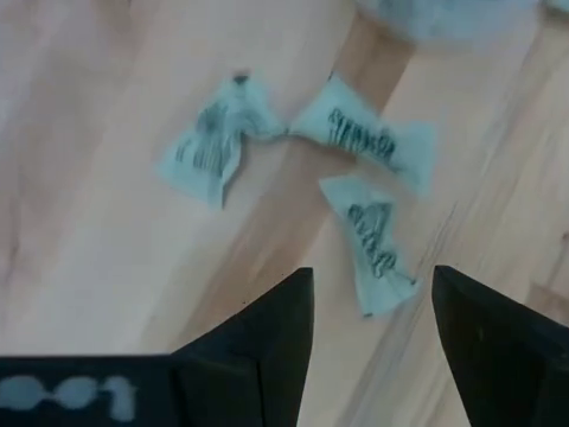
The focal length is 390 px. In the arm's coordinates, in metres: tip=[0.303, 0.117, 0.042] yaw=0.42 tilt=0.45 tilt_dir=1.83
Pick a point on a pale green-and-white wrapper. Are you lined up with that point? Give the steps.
Pale green-and-white wrapper: pixel (362, 205)
Spot straight below the gripper: (361, 276)
Gap right in the image ~ -0.001 m
Gap up in the image ~ 0.028 m
Image right, in the arm's axes = (cos(yaw), sin(yaw)) = (cos(0.42), sin(0.42)) = (0.913, 0.408)
Image up, in the arm's axes = (-sin(yaw), cos(yaw)) = (-0.408, 0.913)
Move = gap right * image right + gap up * image up = -0.001 * (0.913, 0.408) + 0.028 * (-0.408, 0.913) = (-0.012, 0.025) m
New position = tip + move = (0.303, 0.117) + (-0.012, 0.025) = (0.291, 0.142) m
Length of the move = sqrt((-0.012)**2 + 0.025**2) = 0.028 m
Lined up (within 0.02 m)? 0.028 >= 0.02, so no
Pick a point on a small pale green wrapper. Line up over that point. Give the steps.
Small pale green wrapper: pixel (199, 165)
Spot straight below the gripper: (361, 276)
Gap right in the image ~ -0.062 m
Gap up in the image ~ 0.043 m
Image right, in the arm's axes = (cos(yaw), sin(yaw)) = (cos(0.42), sin(0.42)) = (0.913, 0.408)
Image up, in the arm's axes = (-sin(yaw), cos(yaw)) = (-0.408, 0.913)
Move = gap right * image right + gap up * image up = -0.062 * (0.913, 0.408) + 0.043 * (-0.408, 0.913) = (-0.074, 0.014) m
New position = tip + move = (0.303, 0.117) + (-0.074, 0.014) = (0.229, 0.131) m
Length of the move = sqrt((-0.074)**2 + 0.014**2) = 0.075 m
Lined up to begin with (within 0.02 m)? 0.075 >= 0.02, so no
